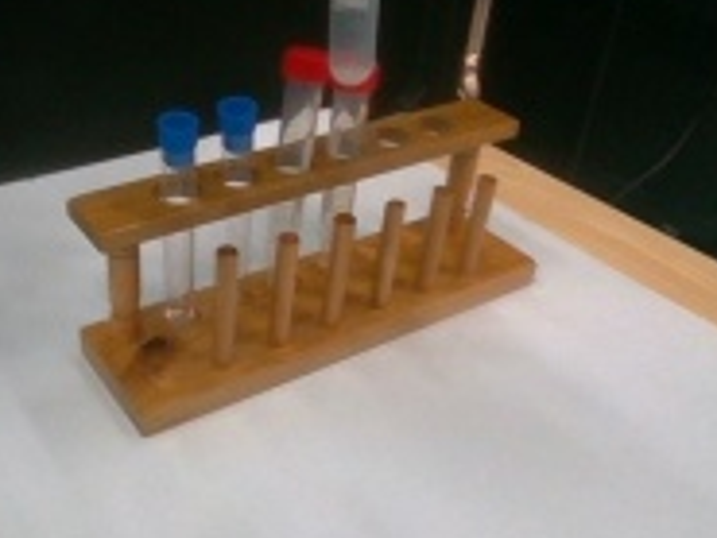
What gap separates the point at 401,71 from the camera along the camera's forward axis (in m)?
1.636

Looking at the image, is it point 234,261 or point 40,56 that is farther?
point 40,56

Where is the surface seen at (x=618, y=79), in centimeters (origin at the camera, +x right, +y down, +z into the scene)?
(44.0, -32.7, 152.5)

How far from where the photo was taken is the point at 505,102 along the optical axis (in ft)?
5.398

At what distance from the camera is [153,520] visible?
31.4 cm

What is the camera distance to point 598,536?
33.7cm

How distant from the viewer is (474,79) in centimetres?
164.3

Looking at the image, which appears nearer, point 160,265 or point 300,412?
point 300,412

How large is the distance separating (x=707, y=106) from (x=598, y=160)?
0.202m

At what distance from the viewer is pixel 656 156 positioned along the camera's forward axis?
61.43 inches

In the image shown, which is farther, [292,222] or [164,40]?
[164,40]

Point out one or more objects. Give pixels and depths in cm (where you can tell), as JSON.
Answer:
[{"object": "rack", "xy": [304, 269]}, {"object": "red-capped tube", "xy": [304, 67], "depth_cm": 36.6}]

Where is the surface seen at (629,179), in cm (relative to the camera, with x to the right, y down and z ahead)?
(48.5, -16.2, 160.7)

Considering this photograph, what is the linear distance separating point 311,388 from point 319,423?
2.3 cm

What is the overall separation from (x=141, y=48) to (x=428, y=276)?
84.8cm

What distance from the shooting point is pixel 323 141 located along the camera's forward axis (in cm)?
42.0

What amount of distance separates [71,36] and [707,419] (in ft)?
3.006

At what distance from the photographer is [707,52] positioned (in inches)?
56.58
